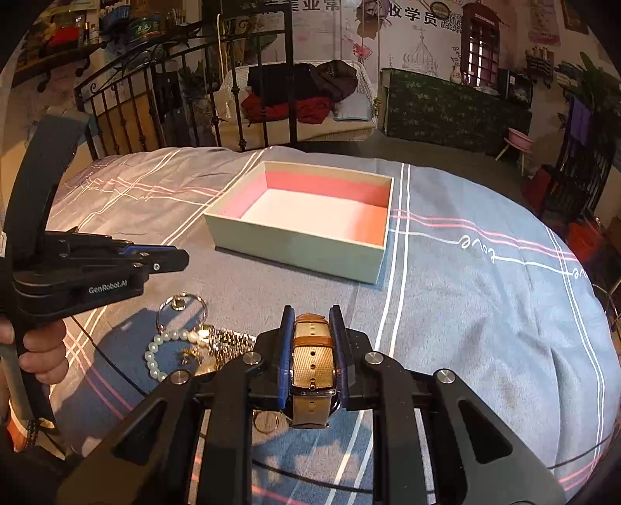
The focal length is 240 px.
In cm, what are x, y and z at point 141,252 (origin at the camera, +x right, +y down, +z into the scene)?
(-12.5, 0.1, 14.5)

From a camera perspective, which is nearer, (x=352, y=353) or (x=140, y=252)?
(x=352, y=353)

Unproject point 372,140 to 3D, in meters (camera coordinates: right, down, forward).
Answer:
(0.601, -1.057, 2.059)

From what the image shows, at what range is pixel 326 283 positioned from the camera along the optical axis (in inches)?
9.39

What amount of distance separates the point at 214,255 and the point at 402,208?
0.875ft

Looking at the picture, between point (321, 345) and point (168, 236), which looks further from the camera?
point (168, 236)

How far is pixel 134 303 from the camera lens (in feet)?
0.695

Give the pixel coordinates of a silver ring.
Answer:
(182,306)

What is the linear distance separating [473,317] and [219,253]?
0.293 m

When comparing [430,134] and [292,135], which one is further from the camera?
[430,134]

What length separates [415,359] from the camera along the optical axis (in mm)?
170

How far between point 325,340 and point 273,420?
10.3cm

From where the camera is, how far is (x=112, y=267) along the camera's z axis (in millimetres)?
97

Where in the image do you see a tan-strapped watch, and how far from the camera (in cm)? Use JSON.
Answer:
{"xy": [312, 365], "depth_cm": 8.5}

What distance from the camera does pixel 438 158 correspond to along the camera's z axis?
1.807 metres

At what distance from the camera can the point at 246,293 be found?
0.230 metres

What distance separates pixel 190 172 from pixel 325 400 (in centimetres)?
54.8

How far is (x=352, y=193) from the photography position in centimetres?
33.7

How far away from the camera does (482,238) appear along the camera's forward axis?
270 millimetres
